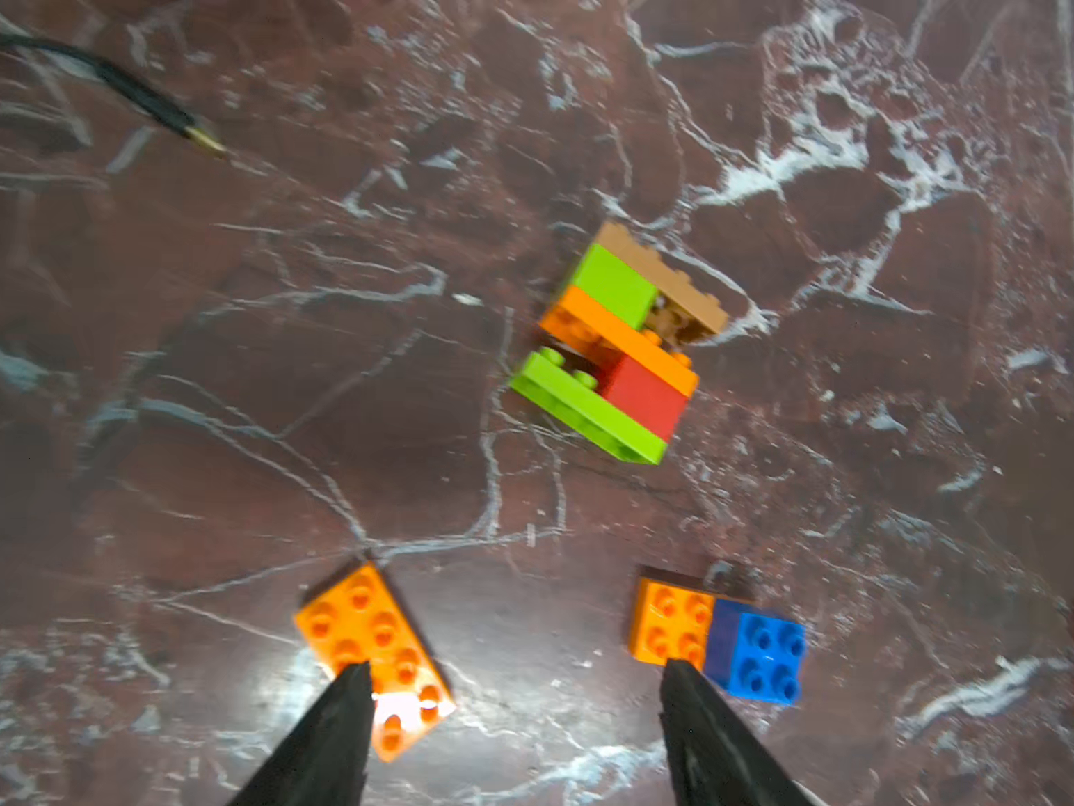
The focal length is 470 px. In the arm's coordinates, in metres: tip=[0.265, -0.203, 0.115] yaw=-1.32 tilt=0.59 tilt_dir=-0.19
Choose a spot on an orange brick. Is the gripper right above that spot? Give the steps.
Orange brick: at (352, 624)
Going straight down, the gripper lands at: (446, 560)
Error right in the image ≈ -0.036 m
Error up in the image ≈ -0.017 m
Image right, in the arm's axes = (cos(yaw), sin(yaw)) = (cos(-1.32), sin(-1.32)) = (0.248, -0.969)
Image up, in the arm's axes = (-sin(yaw), cos(yaw)) = (0.969, 0.248)
Move = error right * image right + error up * image up = -0.036 * (0.248, -0.969) + (-0.017) * (0.969, 0.248) = (-0.025, 0.031) m
New position = tip + move = (0.265, -0.203) + (-0.025, 0.031) = (0.240, -0.172) m
Length of the move = sqrt((-0.025)^2 + 0.031^2) = 0.040 m
Lined up (within 0.02 m)? 0.040 >= 0.02, so no
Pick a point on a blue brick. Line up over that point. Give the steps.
Blue brick: at (755, 645)
Going straight down, the gripper lands at: (446, 560)
Error right in the image ≈ 0.121 m
Error up in the image ≈ -0.032 m
Image right, in the arm's axes = (cos(yaw), sin(yaw)) = (cos(-1.32), sin(-1.32)) = (0.248, -0.969)
Image up, in the arm's axes = (-sin(yaw), cos(yaw)) = (0.969, 0.248)
Move = error right * image right + error up * image up = 0.121 * (0.248, -0.969) + (-0.032) * (0.969, 0.248) = (-0.001, -0.125) m
New position = tip + move = (0.265, -0.203) + (-0.001, -0.125) = (0.264, -0.328) m
Length of the move = sqrt((-0.001)^2 + (-0.125)^2) = 0.125 m
Lined up before moving (within 0.02 m)? 0.125 >= 0.02, so no
